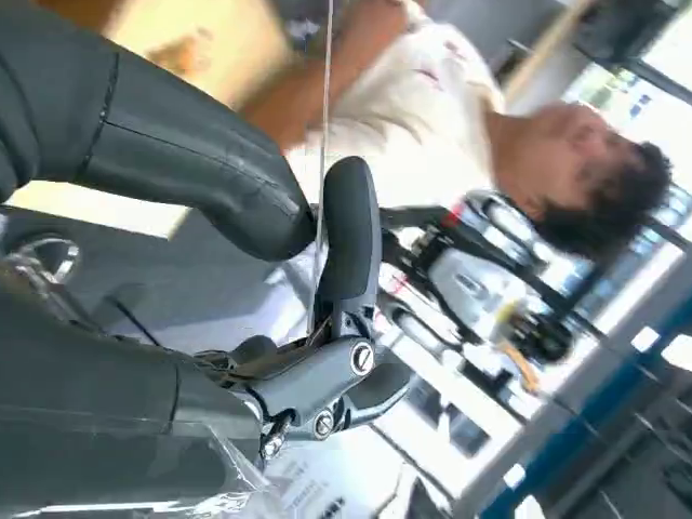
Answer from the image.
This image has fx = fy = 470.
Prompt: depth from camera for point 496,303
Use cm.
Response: approx. 185.6 cm

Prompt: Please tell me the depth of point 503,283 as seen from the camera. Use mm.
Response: approx. 1866 mm

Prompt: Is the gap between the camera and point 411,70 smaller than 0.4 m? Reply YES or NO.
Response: NO

